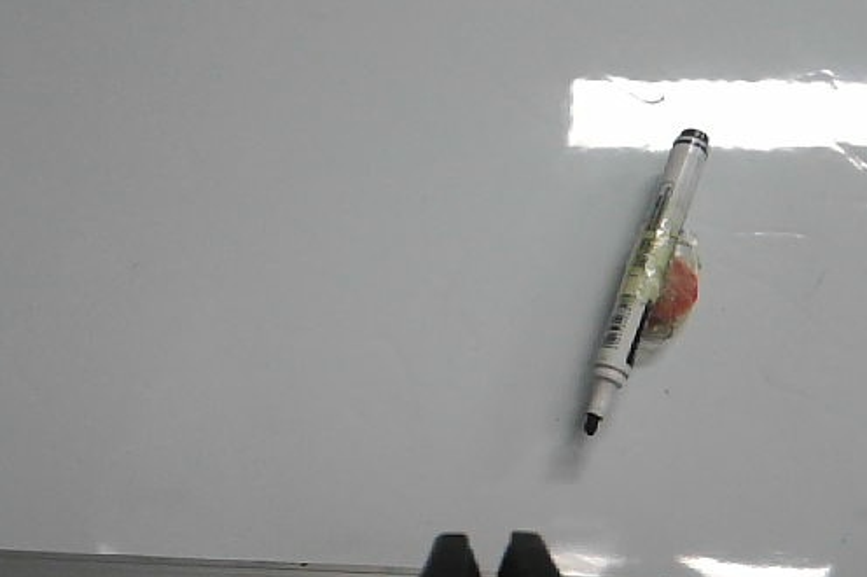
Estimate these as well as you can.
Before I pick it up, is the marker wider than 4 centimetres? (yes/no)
no
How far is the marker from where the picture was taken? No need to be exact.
about 34 centimetres
